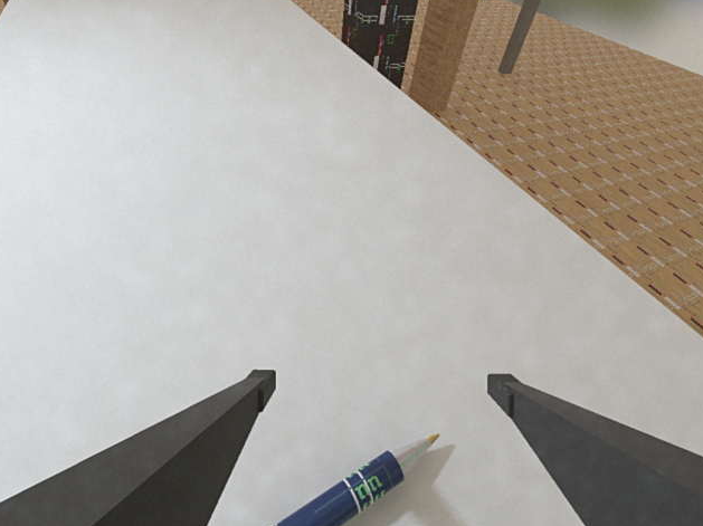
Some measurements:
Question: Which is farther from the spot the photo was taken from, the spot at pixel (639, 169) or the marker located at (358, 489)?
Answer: the spot at pixel (639, 169)

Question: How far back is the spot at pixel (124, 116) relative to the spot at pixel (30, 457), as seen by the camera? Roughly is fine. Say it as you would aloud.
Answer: twenty-two centimetres

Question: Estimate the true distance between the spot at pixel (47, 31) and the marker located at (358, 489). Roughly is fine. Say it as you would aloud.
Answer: seventy-six centimetres

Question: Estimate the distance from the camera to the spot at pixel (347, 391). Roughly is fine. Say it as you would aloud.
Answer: twenty-one centimetres

